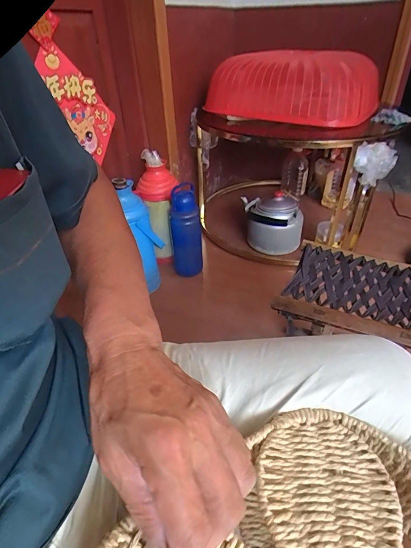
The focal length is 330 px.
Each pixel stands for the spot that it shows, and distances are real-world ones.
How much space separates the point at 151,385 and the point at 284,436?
0.142 meters

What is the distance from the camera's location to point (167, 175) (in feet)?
3.633

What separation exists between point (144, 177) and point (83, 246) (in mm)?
849

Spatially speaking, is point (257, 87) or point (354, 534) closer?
point (354, 534)

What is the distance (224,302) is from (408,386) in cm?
83.7

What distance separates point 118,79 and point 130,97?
2.27 inches

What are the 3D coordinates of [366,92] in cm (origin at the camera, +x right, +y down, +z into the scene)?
(45.4, -51.0, 93.5)

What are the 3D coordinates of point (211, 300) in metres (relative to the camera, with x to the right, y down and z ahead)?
(0.020, 0.092, 1.168)

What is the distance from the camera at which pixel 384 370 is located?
31.4cm

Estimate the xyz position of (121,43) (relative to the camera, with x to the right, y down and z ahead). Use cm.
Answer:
(-24.3, -66.8, 96.6)

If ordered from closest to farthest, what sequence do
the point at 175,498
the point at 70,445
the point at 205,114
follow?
the point at 175,498 → the point at 70,445 → the point at 205,114

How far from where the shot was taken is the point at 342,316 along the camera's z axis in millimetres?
588

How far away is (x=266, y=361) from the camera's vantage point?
34.1 cm

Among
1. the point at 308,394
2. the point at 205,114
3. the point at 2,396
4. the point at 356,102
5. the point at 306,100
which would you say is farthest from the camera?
the point at 205,114

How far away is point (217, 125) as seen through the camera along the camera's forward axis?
1.120 m

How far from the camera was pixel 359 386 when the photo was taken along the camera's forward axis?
30.8 cm

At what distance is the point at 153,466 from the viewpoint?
18.8 centimetres

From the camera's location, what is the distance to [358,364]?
12.60 inches

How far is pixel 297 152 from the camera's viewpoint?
4.735 feet

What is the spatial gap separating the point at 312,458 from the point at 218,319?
0.824m

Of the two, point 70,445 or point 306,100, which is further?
point 306,100

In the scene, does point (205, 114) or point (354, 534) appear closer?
point (354, 534)

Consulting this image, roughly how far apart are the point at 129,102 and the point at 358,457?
1.125 metres
